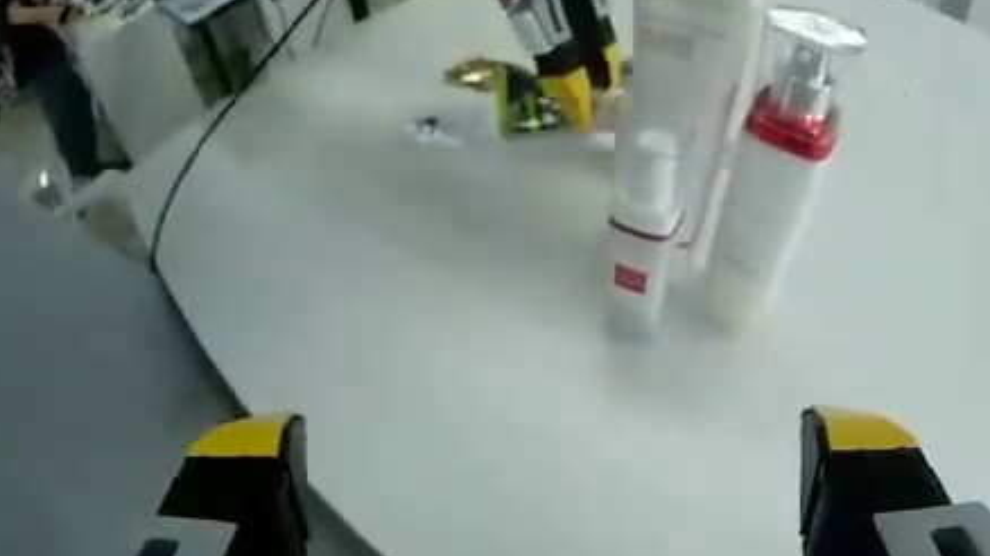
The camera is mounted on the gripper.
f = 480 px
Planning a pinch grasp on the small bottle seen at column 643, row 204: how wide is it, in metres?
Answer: 0.026 m
